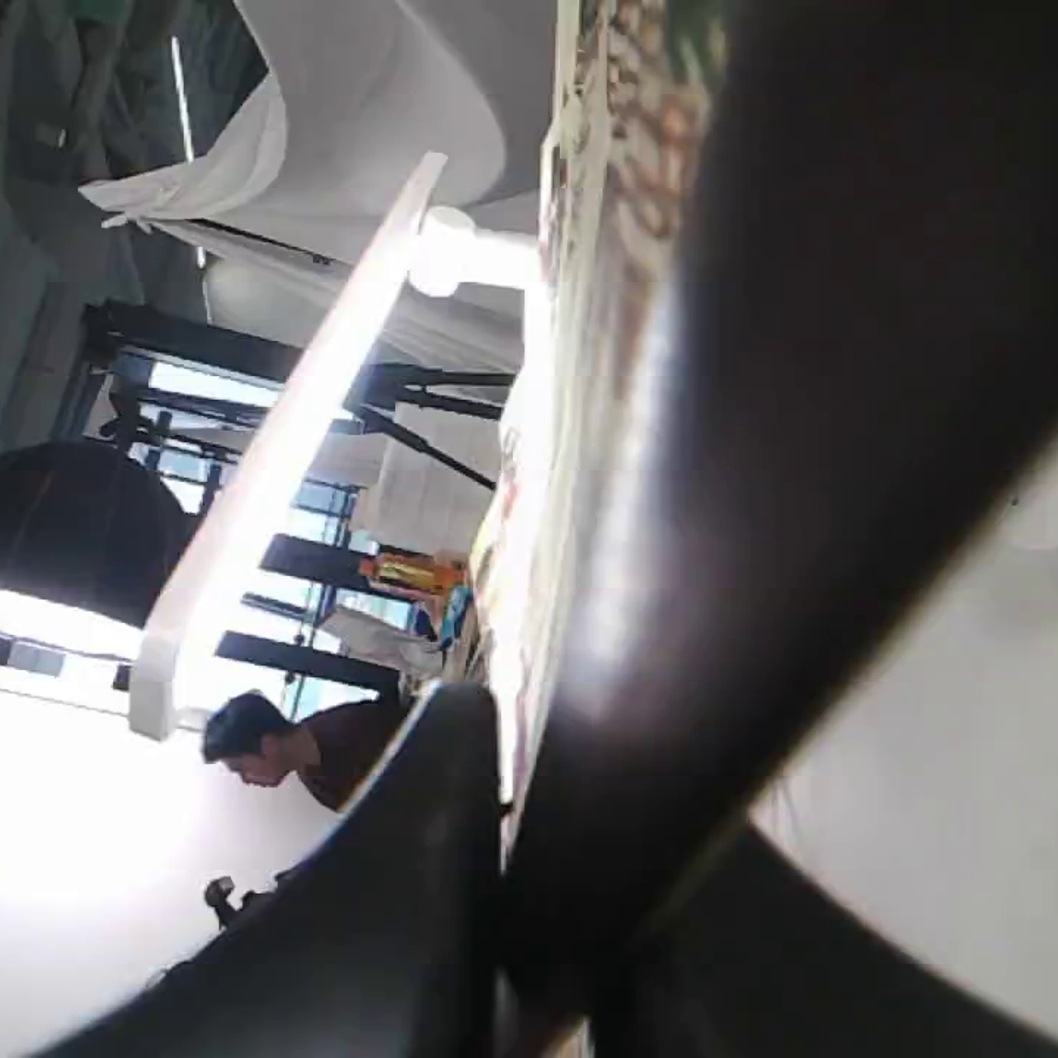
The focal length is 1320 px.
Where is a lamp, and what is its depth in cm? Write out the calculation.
Location: (50, 545)
Endpoints: (7, 636), (93, 442)
Size in pixels = sqrt((93 - 7)^2 + (636 - 442)^2) = 212 px
Actual size: about 55.6 cm
Depth = focal length * actual size / size in pixels = 1320 * 55.6 / 212 = 346.2 cm
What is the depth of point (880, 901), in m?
0.683
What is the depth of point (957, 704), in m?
0.655
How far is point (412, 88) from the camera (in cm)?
199.2
